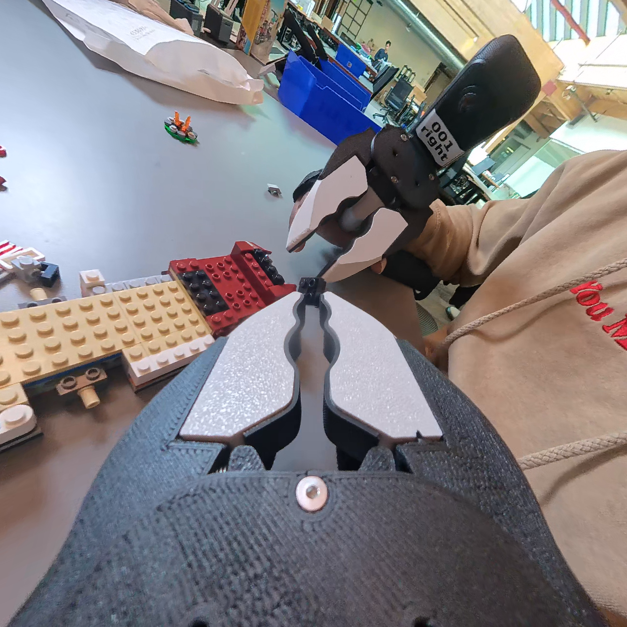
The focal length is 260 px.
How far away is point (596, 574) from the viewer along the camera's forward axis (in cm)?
12.9

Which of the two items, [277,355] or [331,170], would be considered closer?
[277,355]

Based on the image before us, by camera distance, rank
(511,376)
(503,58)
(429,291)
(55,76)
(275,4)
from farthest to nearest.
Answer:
(275,4) → (429,291) → (55,76) → (511,376) → (503,58)

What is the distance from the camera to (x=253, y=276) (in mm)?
174

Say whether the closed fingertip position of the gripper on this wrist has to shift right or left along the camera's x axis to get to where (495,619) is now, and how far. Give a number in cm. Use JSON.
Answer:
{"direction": "right", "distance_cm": 2.6}

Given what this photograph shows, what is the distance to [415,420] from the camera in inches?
2.66

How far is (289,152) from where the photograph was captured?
0.43 m

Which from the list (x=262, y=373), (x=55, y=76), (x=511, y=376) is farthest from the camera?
(x=55, y=76)

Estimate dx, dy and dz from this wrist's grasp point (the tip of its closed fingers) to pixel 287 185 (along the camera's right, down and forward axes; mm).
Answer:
(-34, -165, 214)

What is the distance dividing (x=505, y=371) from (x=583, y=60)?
7.65 metres

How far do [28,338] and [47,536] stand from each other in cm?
7.3

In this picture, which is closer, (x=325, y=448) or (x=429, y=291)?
(x=325, y=448)

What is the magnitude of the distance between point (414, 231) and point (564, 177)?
214 millimetres

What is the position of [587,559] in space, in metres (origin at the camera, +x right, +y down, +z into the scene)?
(0.140, 0.125, 0.134)

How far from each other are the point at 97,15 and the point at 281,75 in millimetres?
634

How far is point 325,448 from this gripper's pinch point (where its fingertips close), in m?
0.10

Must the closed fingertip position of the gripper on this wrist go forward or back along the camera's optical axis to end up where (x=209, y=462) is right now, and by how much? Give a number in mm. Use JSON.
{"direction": "back", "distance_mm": 86}

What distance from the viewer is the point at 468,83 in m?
0.16

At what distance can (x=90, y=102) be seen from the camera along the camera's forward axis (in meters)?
0.24

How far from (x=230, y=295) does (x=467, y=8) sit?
23.976ft

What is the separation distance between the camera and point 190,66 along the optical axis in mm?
342

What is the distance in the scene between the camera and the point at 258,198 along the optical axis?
30.1cm

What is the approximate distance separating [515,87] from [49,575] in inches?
10.00

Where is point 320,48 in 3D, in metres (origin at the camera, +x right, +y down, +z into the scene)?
(0.029, -1.094, 1.086)

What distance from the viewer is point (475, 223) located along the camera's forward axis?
0.38m

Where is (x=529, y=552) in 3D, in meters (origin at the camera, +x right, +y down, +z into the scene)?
(0.038, 0.042, 0.046)

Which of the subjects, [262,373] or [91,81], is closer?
[262,373]
